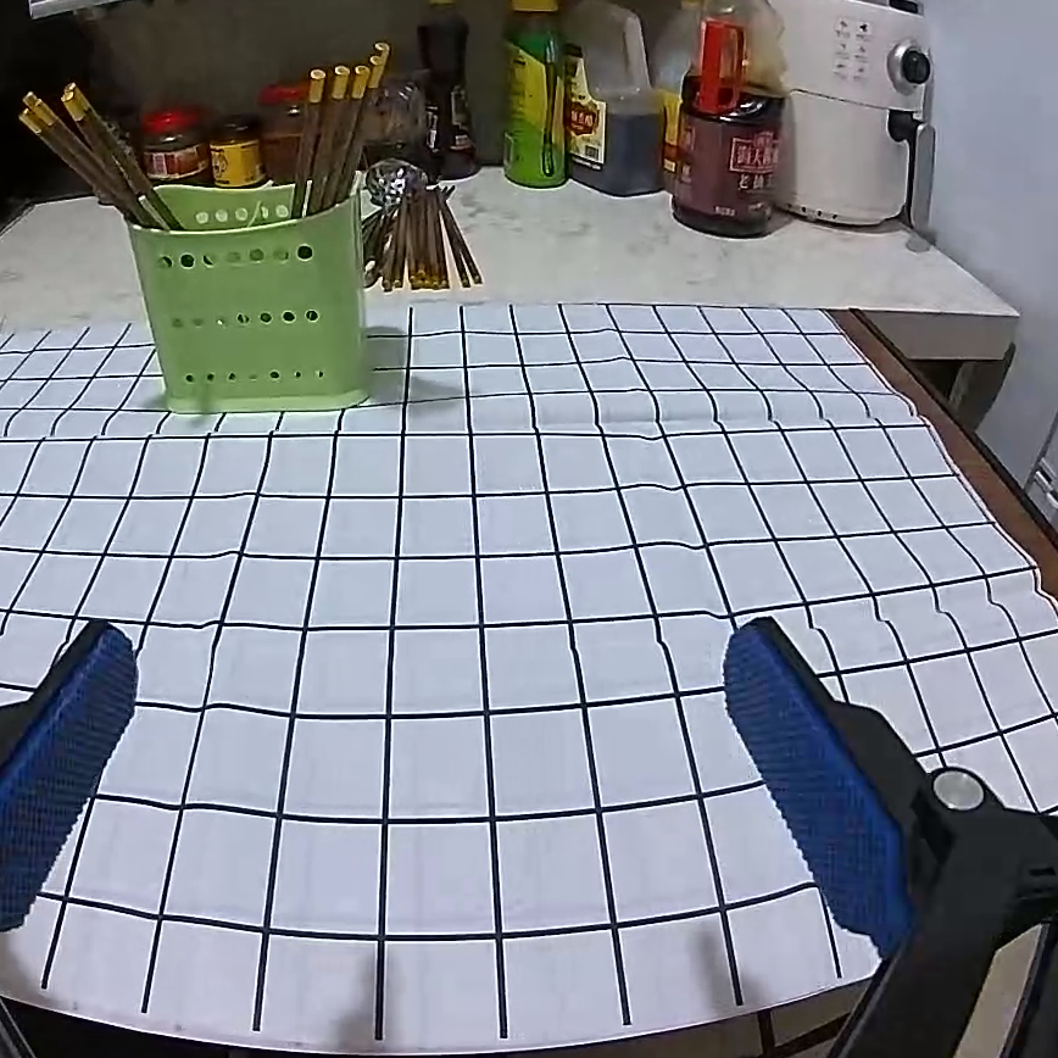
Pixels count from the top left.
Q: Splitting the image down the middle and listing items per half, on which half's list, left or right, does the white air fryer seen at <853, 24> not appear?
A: left
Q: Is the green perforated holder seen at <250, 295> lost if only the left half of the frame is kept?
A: no
